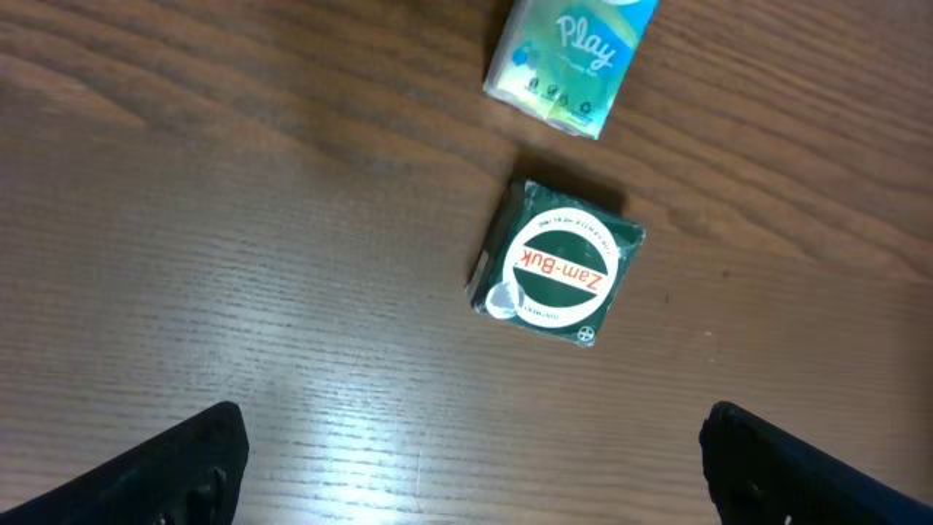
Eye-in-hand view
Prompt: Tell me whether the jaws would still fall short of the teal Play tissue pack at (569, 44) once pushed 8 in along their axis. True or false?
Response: false

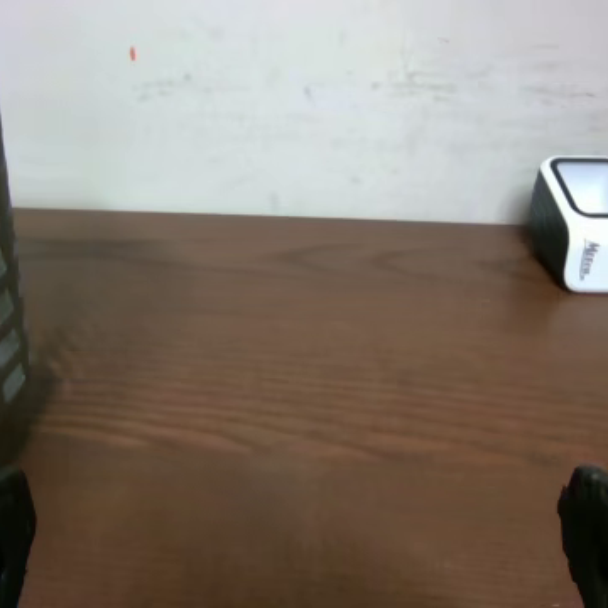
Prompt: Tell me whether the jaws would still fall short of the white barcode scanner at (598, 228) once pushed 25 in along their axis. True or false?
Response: false

